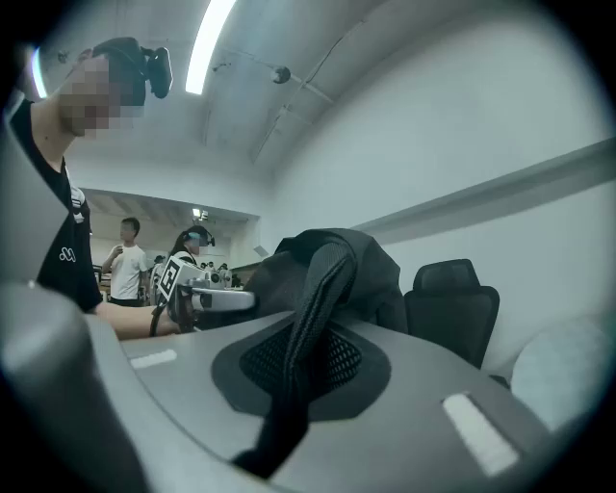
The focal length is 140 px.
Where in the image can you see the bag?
(337,259)

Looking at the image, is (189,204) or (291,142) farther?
(291,142)

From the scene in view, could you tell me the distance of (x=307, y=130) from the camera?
1812 mm

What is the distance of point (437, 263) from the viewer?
67.3 cm

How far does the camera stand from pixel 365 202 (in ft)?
3.30

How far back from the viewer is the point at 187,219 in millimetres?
3907

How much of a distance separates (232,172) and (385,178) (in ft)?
7.44

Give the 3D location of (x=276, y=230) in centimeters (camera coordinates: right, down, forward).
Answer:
(-48.9, -19.6, 217.8)

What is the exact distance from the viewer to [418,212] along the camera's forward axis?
31.50 inches

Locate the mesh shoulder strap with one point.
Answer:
(318, 309)

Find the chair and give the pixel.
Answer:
[453, 298]

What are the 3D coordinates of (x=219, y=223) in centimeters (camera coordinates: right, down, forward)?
(-286.3, -63.3, 424.9)

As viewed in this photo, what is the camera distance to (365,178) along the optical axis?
1016mm

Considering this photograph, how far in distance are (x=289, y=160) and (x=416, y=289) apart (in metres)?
2.34

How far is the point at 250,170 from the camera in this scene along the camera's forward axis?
7.614 feet

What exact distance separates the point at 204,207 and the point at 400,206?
2.35 metres

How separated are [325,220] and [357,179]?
453 mm

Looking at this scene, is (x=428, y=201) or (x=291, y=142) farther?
(x=291, y=142)

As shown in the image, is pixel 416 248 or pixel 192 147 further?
pixel 192 147

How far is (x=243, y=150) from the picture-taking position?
223.9cm
